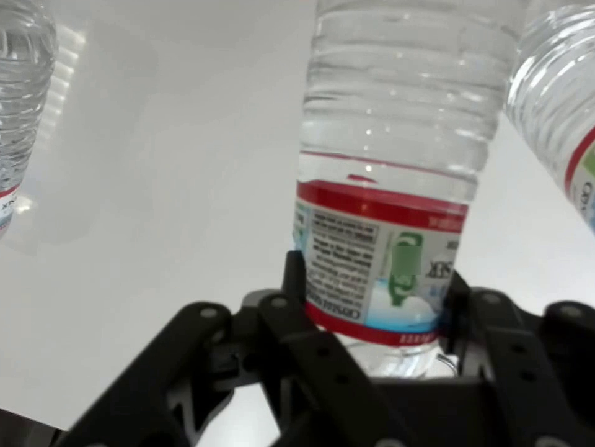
How far away does pixel column 499, row 72 sit from the point where this was shot? No need to be exact.
124 mm

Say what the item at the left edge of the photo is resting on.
A white surface

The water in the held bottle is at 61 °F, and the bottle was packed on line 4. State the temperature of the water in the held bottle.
61 °F

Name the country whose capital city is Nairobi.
Nairobi is the capital city of Kenya.

how far away is pixel column 481, row 344 from the camera in this shot
No need to be exact.
110 mm

What's the depth of the held bottle at column 400, row 112 in this frame? No need to be exact.
121 mm

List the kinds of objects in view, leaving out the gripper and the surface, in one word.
Bottles

Of pixel column 95, row 66 and pixel column 326, row 209, which has the smaller depth?
pixel column 326, row 209

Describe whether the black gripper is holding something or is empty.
The gripper is holding a clear plastic bottle with a red and white label.

